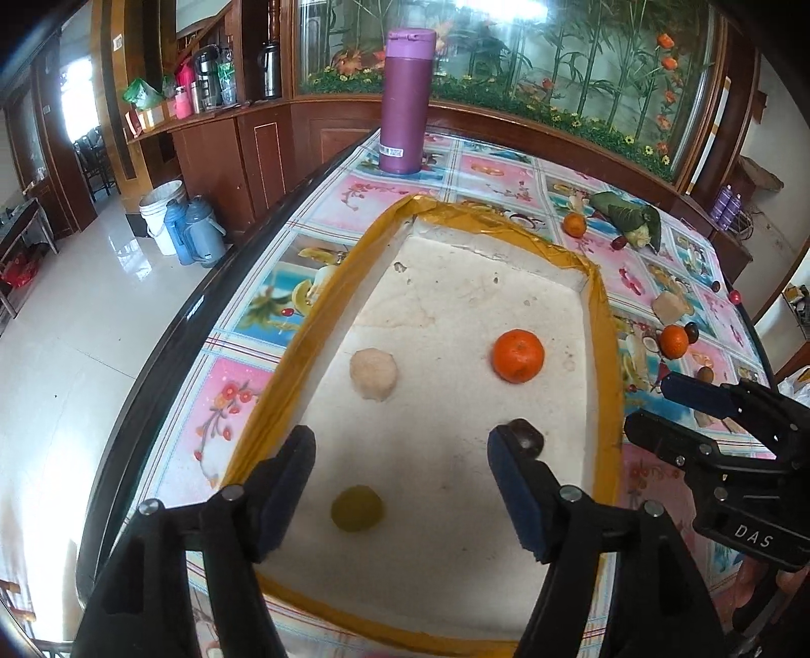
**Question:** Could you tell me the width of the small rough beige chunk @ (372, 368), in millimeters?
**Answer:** Approx. 28 mm

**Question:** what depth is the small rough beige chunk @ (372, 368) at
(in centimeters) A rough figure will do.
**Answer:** Approx. 18 cm

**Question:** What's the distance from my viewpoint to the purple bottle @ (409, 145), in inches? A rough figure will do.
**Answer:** Approx. 14 in

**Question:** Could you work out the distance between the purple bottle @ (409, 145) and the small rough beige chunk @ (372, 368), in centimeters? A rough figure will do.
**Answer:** Approx. 33 cm

